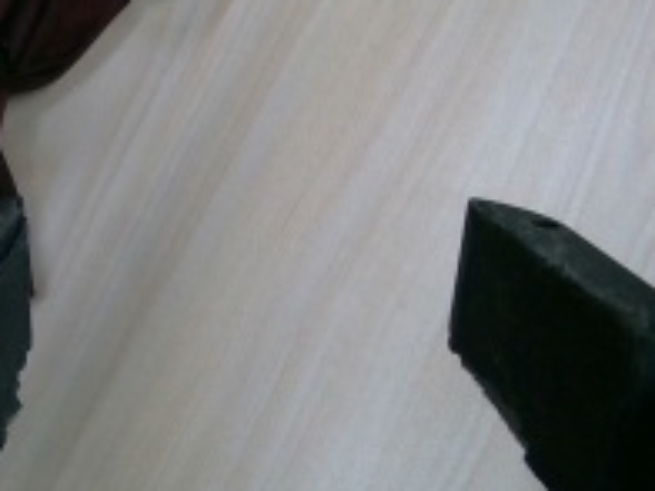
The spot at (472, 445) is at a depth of 24 cm.
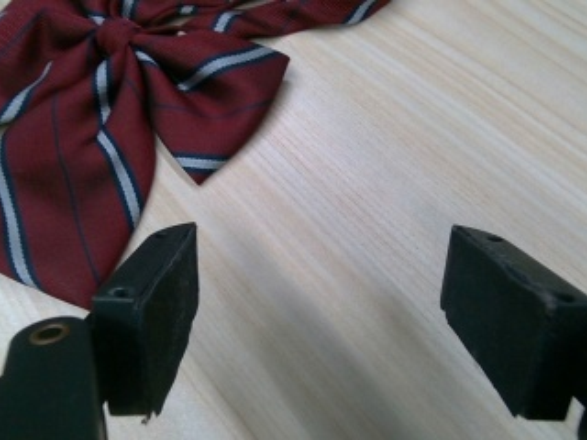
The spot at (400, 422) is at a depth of 11 cm.
